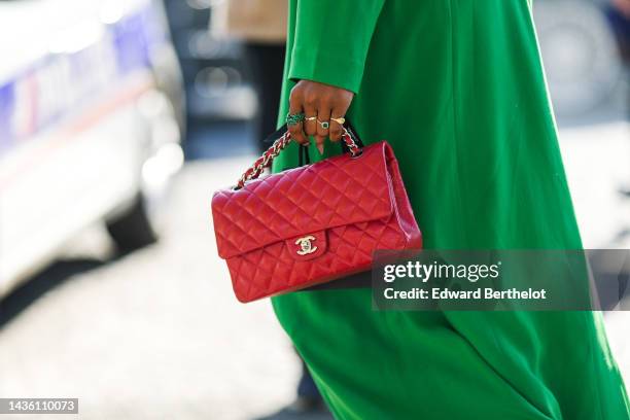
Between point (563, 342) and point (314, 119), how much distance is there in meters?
0.76

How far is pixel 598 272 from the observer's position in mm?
7647

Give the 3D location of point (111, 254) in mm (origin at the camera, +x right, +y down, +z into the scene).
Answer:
(-977, 215, 10098)

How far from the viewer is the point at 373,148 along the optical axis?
401 centimetres

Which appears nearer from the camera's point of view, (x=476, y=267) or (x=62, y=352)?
(x=476, y=267)

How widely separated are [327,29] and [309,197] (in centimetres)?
33

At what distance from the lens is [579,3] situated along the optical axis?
17547 mm

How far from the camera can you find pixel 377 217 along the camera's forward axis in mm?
3929

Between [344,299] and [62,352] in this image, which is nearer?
[344,299]

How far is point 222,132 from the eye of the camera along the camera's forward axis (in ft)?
53.6

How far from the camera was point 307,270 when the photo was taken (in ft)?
13.3

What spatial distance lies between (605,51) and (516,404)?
13371 millimetres

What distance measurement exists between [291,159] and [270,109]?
2238mm

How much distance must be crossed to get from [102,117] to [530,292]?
183 inches

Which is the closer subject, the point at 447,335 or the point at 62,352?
the point at 447,335

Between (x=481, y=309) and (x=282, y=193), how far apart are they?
0.46 meters

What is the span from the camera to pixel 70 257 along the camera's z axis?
10139 millimetres

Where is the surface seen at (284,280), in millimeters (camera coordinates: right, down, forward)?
(-59, 137, 4083)

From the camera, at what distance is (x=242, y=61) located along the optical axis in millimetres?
16919

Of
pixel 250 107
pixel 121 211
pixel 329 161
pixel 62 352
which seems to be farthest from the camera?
pixel 250 107

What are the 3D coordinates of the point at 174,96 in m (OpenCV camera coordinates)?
(-0.71, -0.57, 10.60)

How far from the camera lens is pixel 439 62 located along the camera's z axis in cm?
414

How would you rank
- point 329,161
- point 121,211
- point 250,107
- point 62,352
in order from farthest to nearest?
point 250,107 → point 121,211 → point 62,352 → point 329,161
